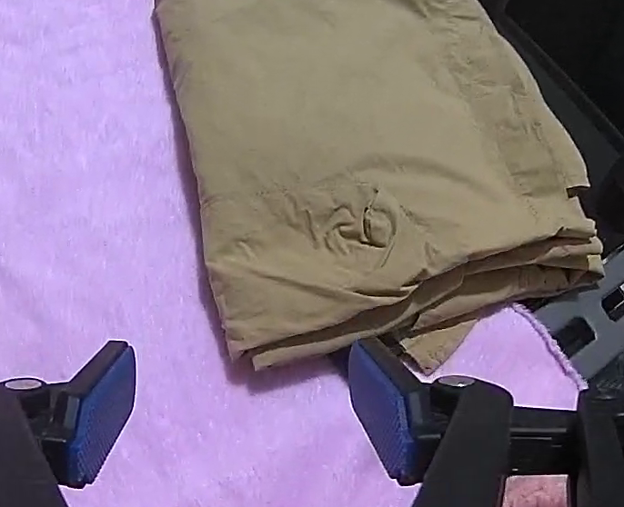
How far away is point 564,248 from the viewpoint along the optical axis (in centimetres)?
32.4

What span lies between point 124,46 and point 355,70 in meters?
0.14

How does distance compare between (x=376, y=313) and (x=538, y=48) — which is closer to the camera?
(x=376, y=313)

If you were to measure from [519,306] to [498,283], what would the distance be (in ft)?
0.06

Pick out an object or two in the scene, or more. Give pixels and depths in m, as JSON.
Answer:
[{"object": "khaki garment", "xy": [352, 116], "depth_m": 0.344}]

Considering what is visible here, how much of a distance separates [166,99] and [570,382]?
0.26 metres

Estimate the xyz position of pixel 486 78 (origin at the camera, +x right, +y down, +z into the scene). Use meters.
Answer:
(0.105, -0.102, 0.384)

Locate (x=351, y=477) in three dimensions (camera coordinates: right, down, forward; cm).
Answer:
(1.8, 9.5, 27.5)

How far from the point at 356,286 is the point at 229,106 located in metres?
0.11

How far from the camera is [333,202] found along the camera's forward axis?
0.32 m

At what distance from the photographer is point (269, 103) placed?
1.115 feet

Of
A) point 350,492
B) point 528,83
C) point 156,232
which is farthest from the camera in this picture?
point 528,83

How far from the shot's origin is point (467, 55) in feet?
1.28

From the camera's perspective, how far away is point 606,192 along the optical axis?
1.251ft

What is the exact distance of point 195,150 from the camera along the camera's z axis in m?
0.33

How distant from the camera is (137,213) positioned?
12.82 inches

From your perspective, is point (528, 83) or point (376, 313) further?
point (528, 83)

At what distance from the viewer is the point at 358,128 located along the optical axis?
13.40 inches
